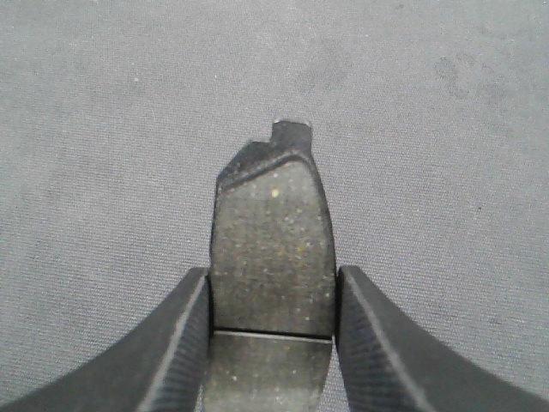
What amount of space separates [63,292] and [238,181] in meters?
0.244

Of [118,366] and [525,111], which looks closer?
[118,366]

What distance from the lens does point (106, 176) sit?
34.5 centimetres

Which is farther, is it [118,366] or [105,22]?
[105,22]

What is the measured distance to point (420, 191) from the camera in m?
0.344

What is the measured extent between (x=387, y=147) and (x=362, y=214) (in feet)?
0.229

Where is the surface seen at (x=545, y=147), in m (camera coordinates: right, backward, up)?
(0.235, -0.370, 0.039)

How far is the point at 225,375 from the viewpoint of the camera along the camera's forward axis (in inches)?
4.33

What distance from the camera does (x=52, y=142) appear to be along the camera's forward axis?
14.21 inches

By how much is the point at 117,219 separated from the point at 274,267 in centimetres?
24.9

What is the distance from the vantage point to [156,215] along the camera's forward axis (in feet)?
1.083

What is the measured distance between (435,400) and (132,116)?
14.13 inches

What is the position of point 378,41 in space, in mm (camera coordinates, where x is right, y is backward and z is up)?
(104, -424, 150)

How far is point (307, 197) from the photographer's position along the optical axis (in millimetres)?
111

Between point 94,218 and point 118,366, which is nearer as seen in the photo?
point 118,366

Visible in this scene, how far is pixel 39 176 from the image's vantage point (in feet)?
1.128

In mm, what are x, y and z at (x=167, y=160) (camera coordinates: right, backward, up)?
(-88, -353, 27)

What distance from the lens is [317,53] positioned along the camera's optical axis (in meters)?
0.412

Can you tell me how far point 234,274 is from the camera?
4.26 inches

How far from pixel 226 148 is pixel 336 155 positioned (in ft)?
0.306

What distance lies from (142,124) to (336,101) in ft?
0.569
